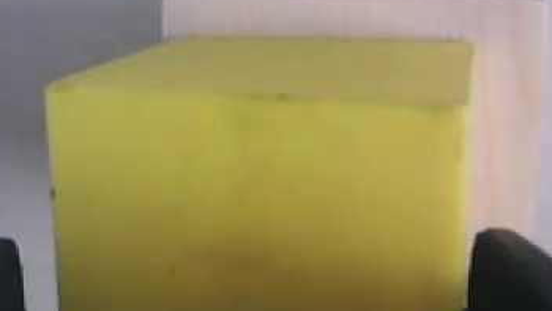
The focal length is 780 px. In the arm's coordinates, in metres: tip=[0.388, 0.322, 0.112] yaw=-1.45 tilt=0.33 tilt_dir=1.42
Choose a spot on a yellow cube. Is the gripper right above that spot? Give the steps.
Yellow cube: at (261, 262)
Going straight down, the gripper lands at: (245, 294)
Gap right in the picture: about 0.004 m
Gap up in the picture: about 0.012 m
Picture right, in the arm's axes = (cos(yaw), sin(yaw)) = (cos(-1.45), sin(-1.45)) = (0.121, -0.993)
Picture up, in the arm's axes = (-sin(yaw), cos(yaw)) = (0.993, 0.121)
Move = gap right * picture right + gap up * picture up = 0.004 * (0.121, -0.993) + 0.012 * (0.993, 0.121) = (0.012, -0.003) m
Target = tip + move = (0.388, 0.322) + (0.012, -0.003) = (0.400, 0.319) m
Length of the move = sqrt(0.012^2 + (-0.003)^2) = 0.012 m
Lined up (within 0.02 m)? 0.012 < 0.02, so yes
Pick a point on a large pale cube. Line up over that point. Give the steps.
Large pale cube: at (410, 33)
Going straight down, the gripper lands at: (245, 294)
Gap right in the picture: about 0.018 m
Gap up in the picture: about 0.032 m
Picture right, in the arm's axes = (cos(yaw), sin(yaw)) = (cos(-1.45), sin(-1.45)) = (0.121, -0.993)
Picture up, in the arm's axes = (-sin(yaw), cos(yaw)) = (0.993, 0.121)
Move = gap right * picture right + gap up * picture up = 0.018 * (0.121, -0.993) + 0.032 * (0.993, 0.121) = (0.034, -0.014) m
Target = tip + move = (0.388, 0.322) + (0.034, -0.014) = (0.422, 0.308) m
Length of the move = sqrt(0.034^2 + (-0.014)^2) = 0.037 m
Lined up before moving (within 0.02 m)? 0.037 >= 0.02, so no
